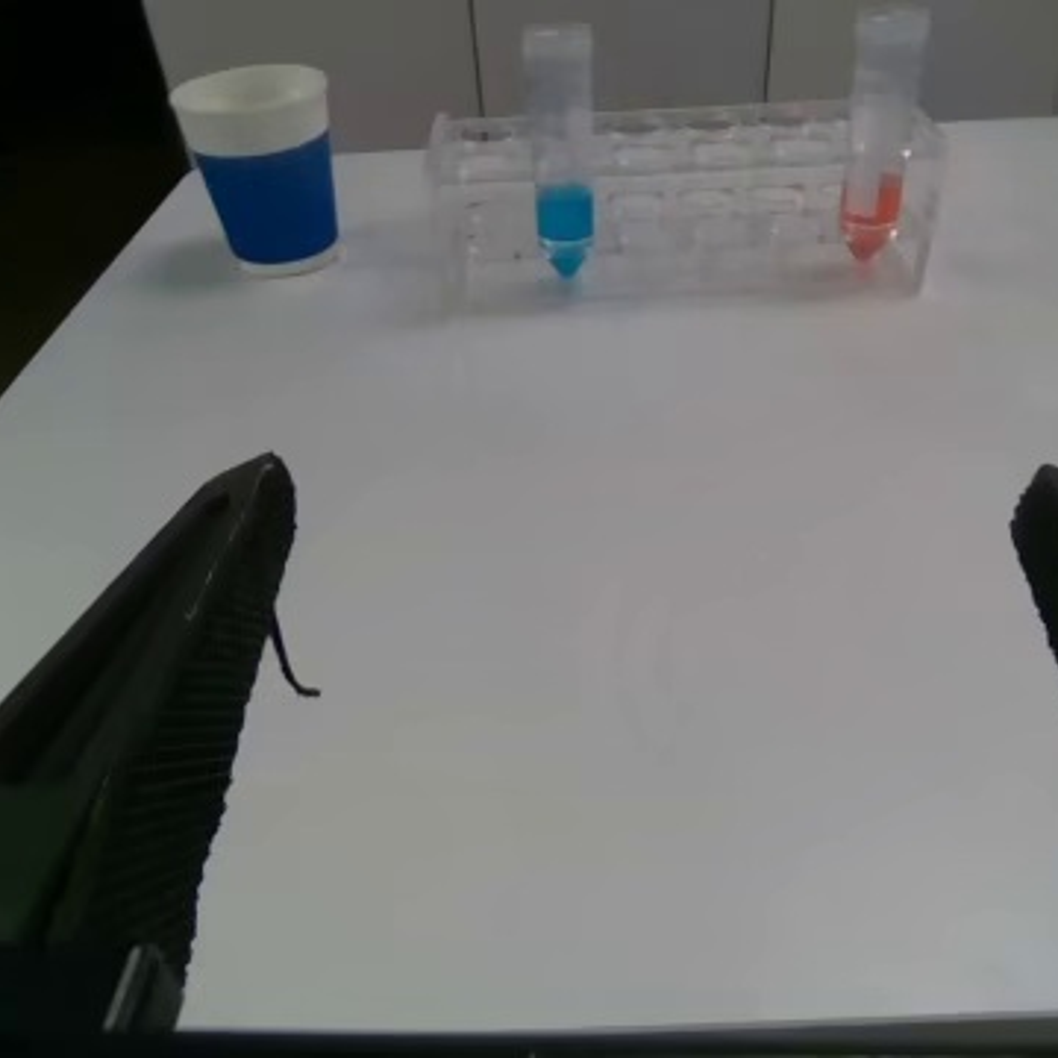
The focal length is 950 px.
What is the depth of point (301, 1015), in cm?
22.0
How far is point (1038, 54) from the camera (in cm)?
104.3
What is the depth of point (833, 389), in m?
0.406
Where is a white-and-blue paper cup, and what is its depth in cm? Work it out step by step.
Location: (251, 107)
Edges: (246, 69), (264, 274)
Size in the image = √((264 − 246)² + (274 − 69)²) = 206 px
Real size ≈ 10.5 cm
Distance = focal length × real size / size in the image = 950 × 10.5 / 206 = 48.4 cm
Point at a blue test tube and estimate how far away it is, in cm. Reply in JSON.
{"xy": [559, 45], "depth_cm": 41.4}
